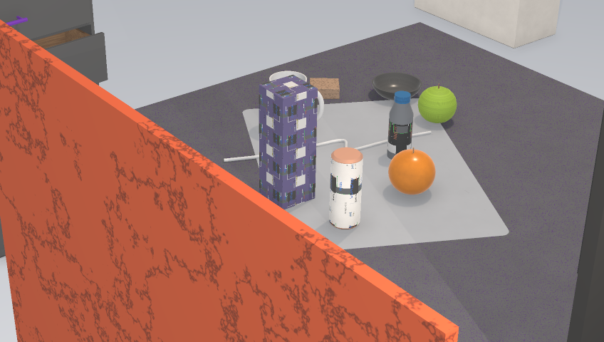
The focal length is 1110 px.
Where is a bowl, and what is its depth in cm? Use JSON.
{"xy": [395, 84], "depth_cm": 237.5}
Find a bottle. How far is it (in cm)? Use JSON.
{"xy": [399, 125], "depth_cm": 205.8}
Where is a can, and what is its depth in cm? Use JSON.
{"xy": [345, 188], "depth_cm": 183.6}
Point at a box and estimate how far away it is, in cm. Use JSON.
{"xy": [327, 87], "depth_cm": 232.4}
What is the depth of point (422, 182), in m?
1.945
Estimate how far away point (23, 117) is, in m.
1.931
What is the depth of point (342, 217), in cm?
186.4
